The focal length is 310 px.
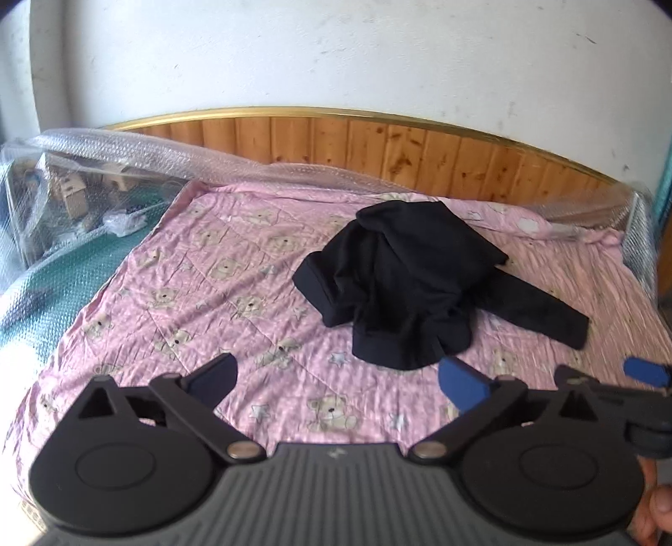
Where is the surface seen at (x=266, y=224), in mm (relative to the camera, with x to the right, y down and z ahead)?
(-160, -133, 678)

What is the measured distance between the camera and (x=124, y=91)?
57.2 centimetres

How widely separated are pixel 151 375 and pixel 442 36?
0.86 m

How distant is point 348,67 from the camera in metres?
0.57

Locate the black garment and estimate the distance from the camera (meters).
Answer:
(403, 286), 0.511 meters

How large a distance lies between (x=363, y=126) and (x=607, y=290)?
762 mm

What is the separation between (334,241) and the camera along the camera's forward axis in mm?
587

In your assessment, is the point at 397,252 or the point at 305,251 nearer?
the point at 397,252

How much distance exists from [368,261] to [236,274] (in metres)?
0.24

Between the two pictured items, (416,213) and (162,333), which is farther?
(416,213)

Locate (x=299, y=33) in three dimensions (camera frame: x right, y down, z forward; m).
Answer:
(-0.084, -0.547, 0.518)

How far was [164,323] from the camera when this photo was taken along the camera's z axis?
455 millimetres

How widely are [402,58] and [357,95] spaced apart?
0.14m

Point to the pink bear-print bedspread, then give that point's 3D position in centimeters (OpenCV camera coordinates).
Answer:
(202, 294), at (-24.0, 1.7, 51.9)

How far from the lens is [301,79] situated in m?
0.59

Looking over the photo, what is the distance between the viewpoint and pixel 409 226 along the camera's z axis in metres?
0.56

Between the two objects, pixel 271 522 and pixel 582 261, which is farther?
pixel 582 261

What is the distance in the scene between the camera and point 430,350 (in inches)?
18.13

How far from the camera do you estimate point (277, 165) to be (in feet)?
2.18

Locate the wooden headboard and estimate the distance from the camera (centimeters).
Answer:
(420, 151), 69.2 centimeters
